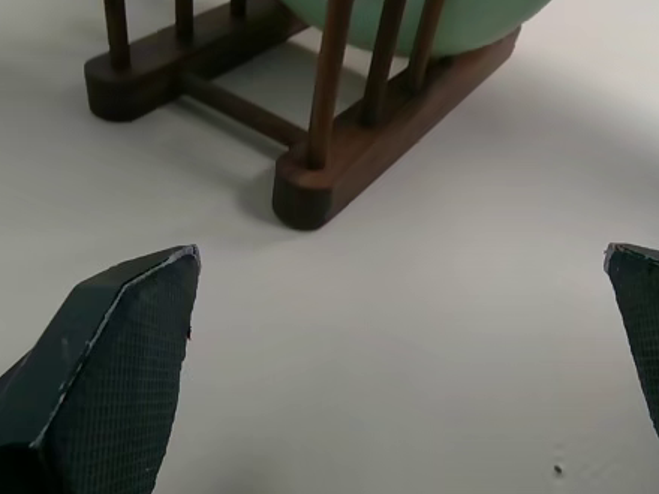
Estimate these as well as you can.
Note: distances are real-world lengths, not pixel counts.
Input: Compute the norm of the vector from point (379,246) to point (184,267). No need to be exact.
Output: ~12 centimetres.
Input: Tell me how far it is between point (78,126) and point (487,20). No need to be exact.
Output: ~17 centimetres.
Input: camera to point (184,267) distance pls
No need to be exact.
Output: ~10 centimetres.
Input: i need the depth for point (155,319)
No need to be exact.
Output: ~8 centimetres.
